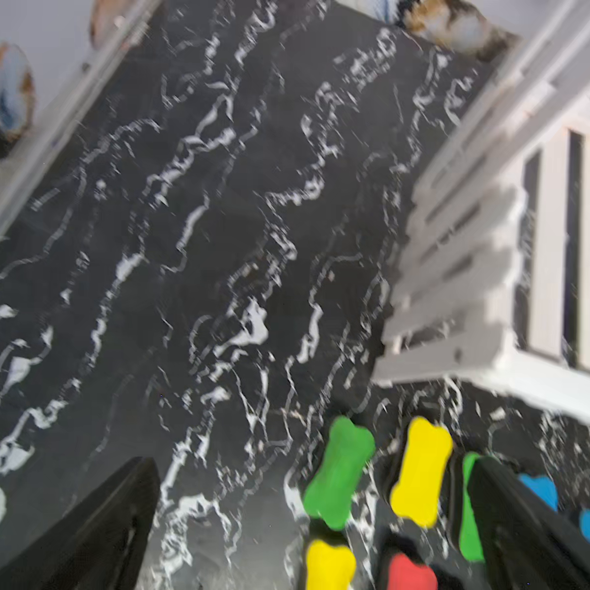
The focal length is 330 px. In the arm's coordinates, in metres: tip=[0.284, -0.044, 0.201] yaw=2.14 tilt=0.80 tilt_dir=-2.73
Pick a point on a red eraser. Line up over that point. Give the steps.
Red eraser: at (402, 568)
Going straight down, the gripper lands at: (278, 427)
Error right in the image: about 0.094 m
Error up in the image: about -0.092 m
Image right, in the arm's axes = (cos(yaw), sin(yaw)) = (cos(2.14), sin(2.14)) = (-0.539, 0.842)
Image up, in the arm's axes = (-sin(yaw), cos(yaw)) = (-0.842, -0.539)
Move = error right * image right + error up * image up = 0.094 * (-0.539, 0.842) + (-0.092) * (-0.842, -0.539) = (0.027, 0.129) m
Target = tip + move = (0.284, -0.044) + (0.027, 0.129) = (0.311, 0.085) m
Distance to move = sqrt(0.027^2 + 0.129^2) = 0.132 m
Lined up before moving (within 0.02 m)? 0.132 >= 0.02, so no
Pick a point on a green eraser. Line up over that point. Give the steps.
Green eraser: at (350, 447)
Going straight down, the gripper lands at: (278, 427)
Error right in the image: about 0.057 m
Error up in the image: about -0.014 m
Image right, in the arm's axes = (cos(yaw), sin(yaw)) = (cos(2.14), sin(2.14)) = (-0.539, 0.842)
Image up, in the arm's axes = (-sin(yaw), cos(yaw)) = (-0.842, -0.539)
Move = error right * image right + error up * image up = 0.057 * (-0.539, 0.842) + (-0.014) * (-0.842, -0.539) = (-0.019, 0.056) m
Target = tip + move = (0.284, -0.044) + (-0.019, 0.056) = (0.265, 0.012) m
Distance to move = sqrt((-0.019)^2 + 0.056^2) = 0.059 m
Lined up before moving (within 0.02 m)? 0.059 >= 0.02, so no
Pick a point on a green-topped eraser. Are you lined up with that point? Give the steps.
Green-topped eraser: at (468, 545)
Going straight down, the gripper lands at: (278, 427)
Error right in the image: about 0.150 m
Error up in the image: about -0.082 m
Image right, in the arm's axes = (cos(yaw), sin(yaw)) = (cos(2.14), sin(2.14)) = (-0.539, 0.842)
Image up, in the arm's axes = (-sin(yaw), cos(yaw)) = (-0.842, -0.539)
Move = error right * image right + error up * image up = 0.150 * (-0.539, 0.842) + (-0.082) * (-0.842, -0.539) = (-0.012, 0.170) m
Target = tip + move = (0.284, -0.044) + (-0.012, 0.170) = (0.272, 0.126) m
Distance to move = sqrt((-0.012)^2 + 0.170^2) = 0.170 m
Lined up (within 0.02 m)? 0.170 >= 0.02, so no
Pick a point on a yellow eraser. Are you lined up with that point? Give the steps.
Yellow eraser: at (429, 445)
Going straight down, the gripper lands at: (278, 427)
Error right in the image: about 0.125 m
Error up in the image: about -0.013 m
Image right, in the arm's axes = (cos(yaw), sin(yaw)) = (cos(2.14), sin(2.14)) = (-0.539, 0.842)
Image up, in the arm's axes = (-sin(yaw), cos(yaw)) = (-0.842, -0.539)
Move = error right * image right + error up * image up = 0.125 * (-0.539, 0.842) + (-0.013) * (-0.842, -0.539) = (-0.056, 0.112) m
Target = tip + move = (0.284, -0.044) + (-0.056, 0.112) = (0.228, 0.068) m
Distance to move = sqrt((-0.056)^2 + 0.112^2) = 0.125 m
Lined up (within 0.02 m)? 0.125 >= 0.02, so no
